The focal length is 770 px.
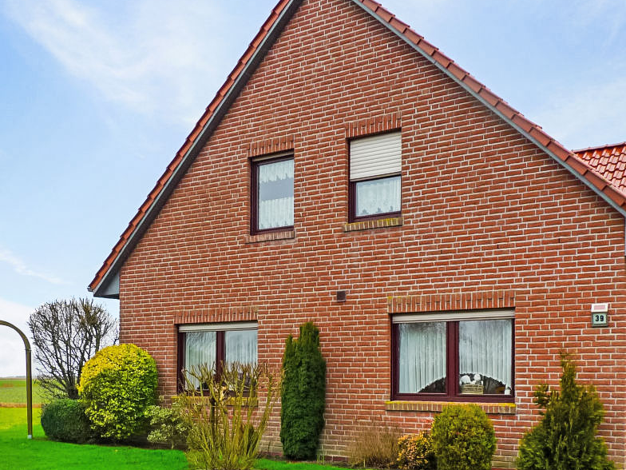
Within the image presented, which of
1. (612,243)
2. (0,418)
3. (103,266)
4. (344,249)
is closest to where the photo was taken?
(612,243)

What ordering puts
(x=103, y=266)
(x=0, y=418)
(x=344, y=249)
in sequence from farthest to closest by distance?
1. (x=0, y=418)
2. (x=103, y=266)
3. (x=344, y=249)

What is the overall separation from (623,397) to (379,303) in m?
4.37

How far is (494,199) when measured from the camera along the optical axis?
12708 millimetres

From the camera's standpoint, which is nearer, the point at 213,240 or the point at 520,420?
the point at 520,420

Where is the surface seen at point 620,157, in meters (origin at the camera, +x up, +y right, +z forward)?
(1.50, 6.01, 15.07)

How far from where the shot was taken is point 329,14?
15.3 m

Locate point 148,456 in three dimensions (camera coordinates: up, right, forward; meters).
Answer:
(-3.98, -2.97, 13.84)

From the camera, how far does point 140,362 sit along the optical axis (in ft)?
54.4

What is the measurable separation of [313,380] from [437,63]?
6.01 m

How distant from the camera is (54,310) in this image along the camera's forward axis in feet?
84.3

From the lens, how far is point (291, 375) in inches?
548

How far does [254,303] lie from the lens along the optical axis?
611 inches

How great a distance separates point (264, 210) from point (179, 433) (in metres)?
4.87

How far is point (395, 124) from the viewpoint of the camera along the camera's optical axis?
551 inches

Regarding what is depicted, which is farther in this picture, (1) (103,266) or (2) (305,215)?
(1) (103,266)

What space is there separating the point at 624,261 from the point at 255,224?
7.51 m

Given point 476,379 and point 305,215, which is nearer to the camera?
point 476,379

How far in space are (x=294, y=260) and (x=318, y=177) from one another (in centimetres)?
169

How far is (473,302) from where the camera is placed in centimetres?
1266

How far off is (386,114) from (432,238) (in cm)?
254

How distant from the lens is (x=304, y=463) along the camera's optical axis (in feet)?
43.4

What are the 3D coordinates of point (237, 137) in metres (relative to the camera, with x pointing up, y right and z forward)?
(2.05, -1.60, 16.44)
